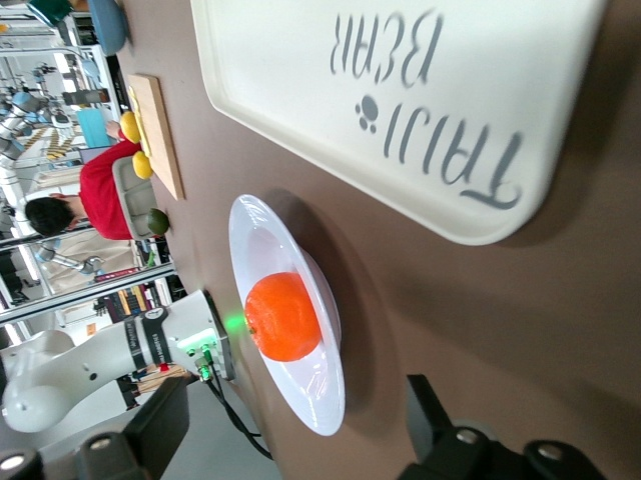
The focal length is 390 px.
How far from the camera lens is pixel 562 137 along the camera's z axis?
124 mm

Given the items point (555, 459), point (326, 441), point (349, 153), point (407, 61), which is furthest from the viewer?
point (326, 441)

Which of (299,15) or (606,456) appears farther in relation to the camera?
(299,15)

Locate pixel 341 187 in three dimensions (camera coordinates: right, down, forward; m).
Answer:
(0.012, -0.036, 0.258)

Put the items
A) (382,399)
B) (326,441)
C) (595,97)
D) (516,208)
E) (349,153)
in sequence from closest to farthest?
1. (595,97)
2. (516,208)
3. (349,153)
4. (382,399)
5. (326,441)

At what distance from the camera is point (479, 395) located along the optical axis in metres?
0.20

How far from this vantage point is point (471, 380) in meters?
0.20

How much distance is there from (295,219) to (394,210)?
138 millimetres

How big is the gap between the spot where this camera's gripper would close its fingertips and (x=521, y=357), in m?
0.10

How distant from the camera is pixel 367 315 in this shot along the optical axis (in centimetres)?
27.6

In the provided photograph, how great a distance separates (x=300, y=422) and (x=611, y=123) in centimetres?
49.5

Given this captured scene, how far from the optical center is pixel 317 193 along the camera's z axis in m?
0.29

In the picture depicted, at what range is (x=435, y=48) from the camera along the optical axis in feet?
0.52

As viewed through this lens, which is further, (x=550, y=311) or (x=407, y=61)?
(x=407, y=61)

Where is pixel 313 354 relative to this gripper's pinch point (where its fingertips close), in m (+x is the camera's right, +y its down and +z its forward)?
(0.003, 0.042, 0.186)

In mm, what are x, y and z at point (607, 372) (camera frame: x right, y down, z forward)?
(101, 46, 136)

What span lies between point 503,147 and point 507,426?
13.3 cm

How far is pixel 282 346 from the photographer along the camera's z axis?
308 mm

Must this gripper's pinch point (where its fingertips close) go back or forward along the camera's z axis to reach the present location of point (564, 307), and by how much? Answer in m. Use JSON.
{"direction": "back", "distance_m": 0.021}

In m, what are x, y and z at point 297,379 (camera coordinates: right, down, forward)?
(-0.024, 0.134, 0.376)

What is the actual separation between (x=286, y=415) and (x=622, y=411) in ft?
1.64

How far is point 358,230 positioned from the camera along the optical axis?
25.4 centimetres

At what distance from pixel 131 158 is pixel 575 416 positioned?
1.99 meters

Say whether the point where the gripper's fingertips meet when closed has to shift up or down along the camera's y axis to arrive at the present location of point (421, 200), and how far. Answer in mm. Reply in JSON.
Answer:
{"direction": "up", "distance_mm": 80}

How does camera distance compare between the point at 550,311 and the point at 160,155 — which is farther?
the point at 160,155

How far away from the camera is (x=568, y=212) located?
132mm

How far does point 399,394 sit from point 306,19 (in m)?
0.25
